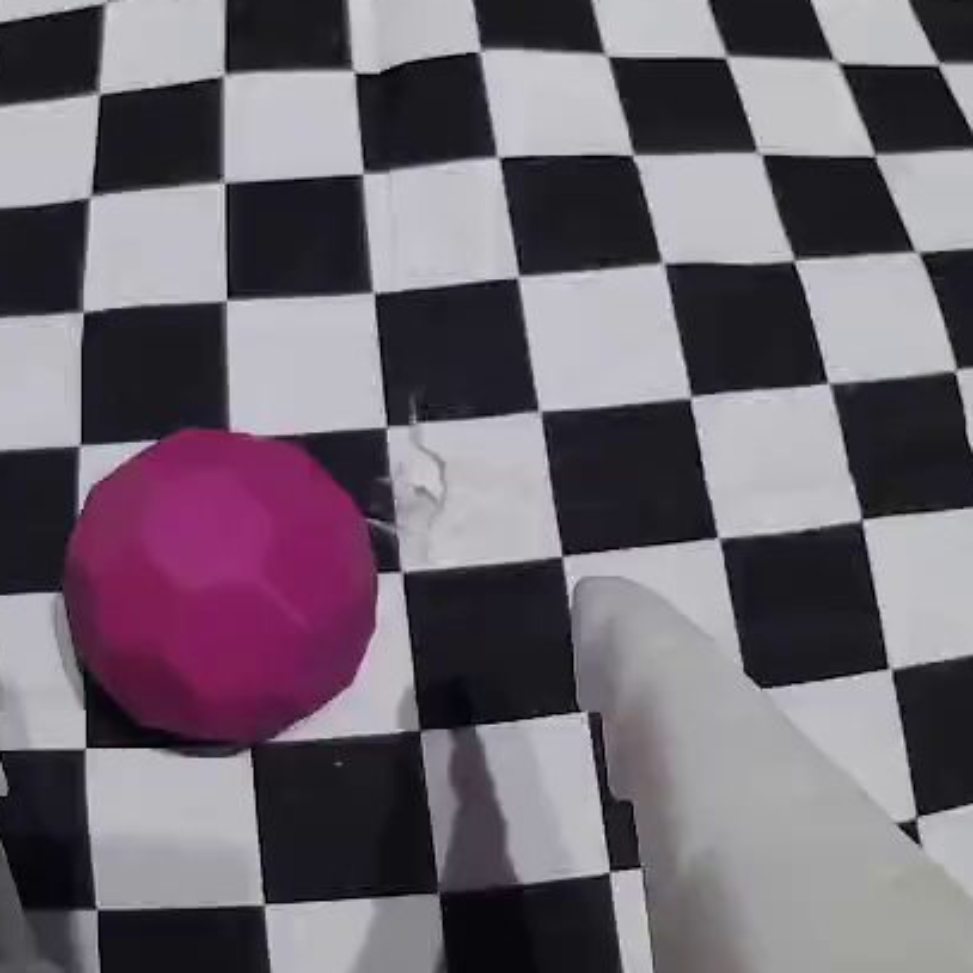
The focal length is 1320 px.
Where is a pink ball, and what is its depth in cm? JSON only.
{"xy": [218, 582], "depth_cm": 12.4}
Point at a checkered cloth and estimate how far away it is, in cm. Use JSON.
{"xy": [661, 178], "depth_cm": 18.9}
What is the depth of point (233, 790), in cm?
14.5
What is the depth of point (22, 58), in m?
0.196
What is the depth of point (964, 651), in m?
0.159
